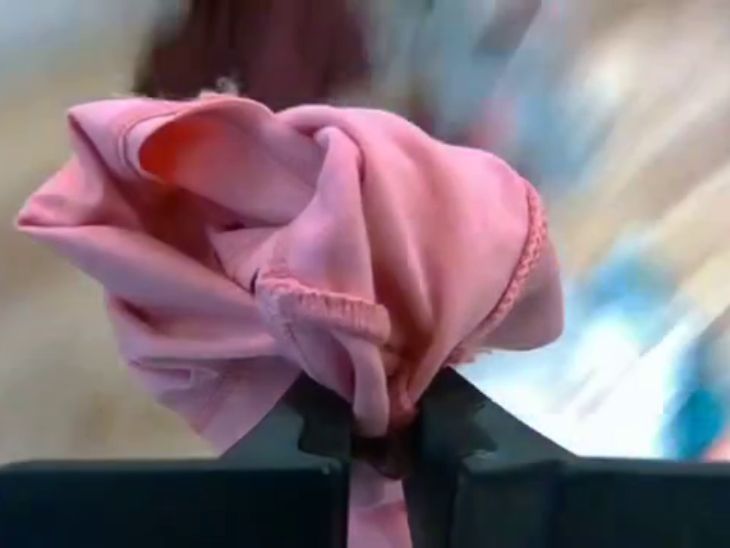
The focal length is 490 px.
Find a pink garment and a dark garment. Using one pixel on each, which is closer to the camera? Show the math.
Pink garment: at (303, 241), depth: about 8.2 cm
Dark garment: at (277, 44), depth: about 27.9 cm
Compare the depths: 8.2 < 27.9
Answer: pink garment
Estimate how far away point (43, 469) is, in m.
0.034
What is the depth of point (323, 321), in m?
0.077
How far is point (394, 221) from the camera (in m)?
0.084
